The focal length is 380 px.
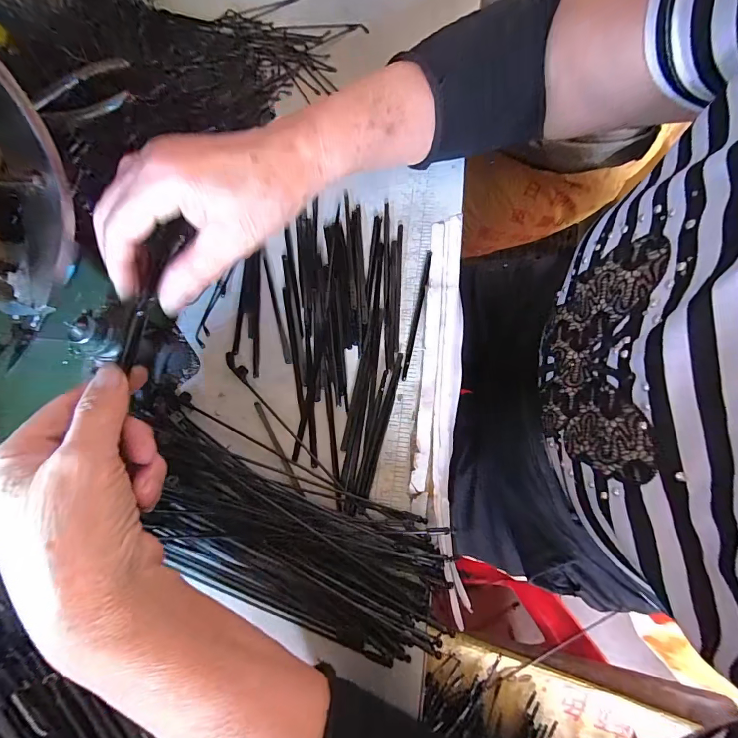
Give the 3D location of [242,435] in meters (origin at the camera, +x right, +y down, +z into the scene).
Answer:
(-0.086, 0.045, 0.261)

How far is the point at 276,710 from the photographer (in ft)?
0.496

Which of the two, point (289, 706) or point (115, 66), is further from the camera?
point (115, 66)

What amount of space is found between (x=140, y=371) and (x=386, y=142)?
20.3cm

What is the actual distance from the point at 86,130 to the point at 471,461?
435 millimetres

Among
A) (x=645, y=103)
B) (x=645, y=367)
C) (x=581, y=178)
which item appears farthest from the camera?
(x=581, y=178)

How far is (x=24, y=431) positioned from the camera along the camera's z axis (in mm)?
171

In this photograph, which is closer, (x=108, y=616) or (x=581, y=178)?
(x=108, y=616)

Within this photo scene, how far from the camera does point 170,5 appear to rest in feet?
1.272

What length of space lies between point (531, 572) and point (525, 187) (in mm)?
559

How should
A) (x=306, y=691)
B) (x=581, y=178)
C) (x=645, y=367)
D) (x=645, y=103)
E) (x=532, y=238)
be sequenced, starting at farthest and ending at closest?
(x=532, y=238) → (x=581, y=178) → (x=645, y=103) → (x=645, y=367) → (x=306, y=691)

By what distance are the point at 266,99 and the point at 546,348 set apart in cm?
31.1

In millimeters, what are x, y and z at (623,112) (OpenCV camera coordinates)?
(166, -167, 250)

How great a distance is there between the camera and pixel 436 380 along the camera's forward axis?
10.27 inches

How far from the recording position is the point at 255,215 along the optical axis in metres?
0.211

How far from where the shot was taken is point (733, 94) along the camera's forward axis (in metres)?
0.182

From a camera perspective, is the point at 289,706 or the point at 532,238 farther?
the point at 532,238

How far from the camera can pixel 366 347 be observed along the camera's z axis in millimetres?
270

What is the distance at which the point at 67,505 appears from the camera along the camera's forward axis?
14.7 centimetres

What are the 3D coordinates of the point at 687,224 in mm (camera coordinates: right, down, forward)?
(157, -71, 189)

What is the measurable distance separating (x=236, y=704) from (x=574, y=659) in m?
0.411

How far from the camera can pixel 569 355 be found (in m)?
0.249

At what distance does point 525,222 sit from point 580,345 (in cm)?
50.7
